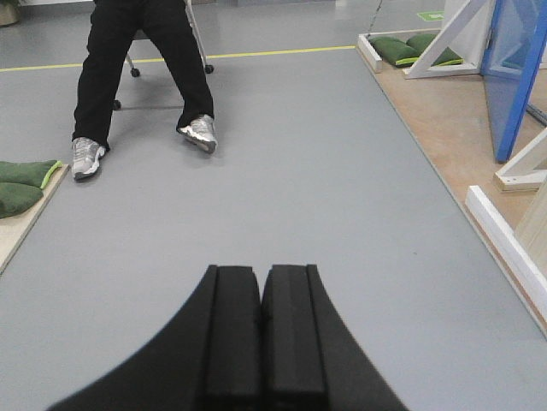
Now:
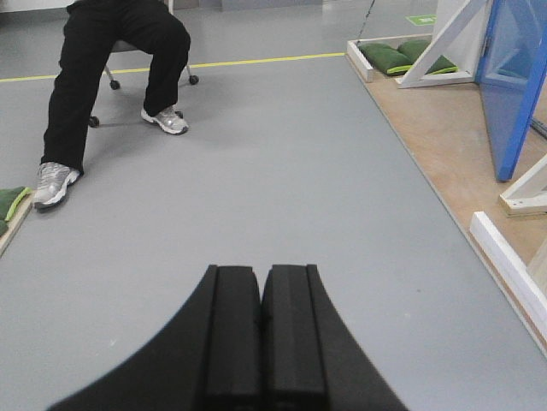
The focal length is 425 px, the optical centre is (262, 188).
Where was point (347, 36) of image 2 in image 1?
[358, 30]
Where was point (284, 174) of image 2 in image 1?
[294, 153]
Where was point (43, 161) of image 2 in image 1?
[74, 136]
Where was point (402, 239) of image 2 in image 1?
[403, 210]
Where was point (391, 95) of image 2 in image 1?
[398, 85]
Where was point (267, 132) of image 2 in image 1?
[279, 116]
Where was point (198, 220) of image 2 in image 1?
[214, 192]
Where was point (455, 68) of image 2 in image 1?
[460, 60]
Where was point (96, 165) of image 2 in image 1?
[120, 143]
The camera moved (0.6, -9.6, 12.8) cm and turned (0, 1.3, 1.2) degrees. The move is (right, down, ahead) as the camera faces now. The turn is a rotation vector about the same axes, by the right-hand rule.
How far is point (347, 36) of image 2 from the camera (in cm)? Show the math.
Match in image 1: (358, 30)
Lens distortion: small
Corrected for the turn = (358, 30) rotated by (0, -1.3, -1.2) degrees = (345, 29)
Disparity in y = 29 − 36 = -7 px, too small to triangulate
Depth by eye ≈ 322.3 cm
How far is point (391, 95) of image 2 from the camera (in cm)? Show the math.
Match in image 1: (398, 85)
Lens distortion: small
Corrected for the turn = (398, 85) rotated by (0, -1.3, -1.2) degrees = (385, 83)
Disparity in y = 83 − 95 = -12 px
Pixels from centre = 83 − 188 = -105 px
Depth = (focal length × move down − pixels from centre × move ahead) / disparity = (425 × (-9.6) − (-105) × 12.8) / (-12) = (-4080 − (-1344)) / (-12) = -2736 / (-12) = 228.0 cm
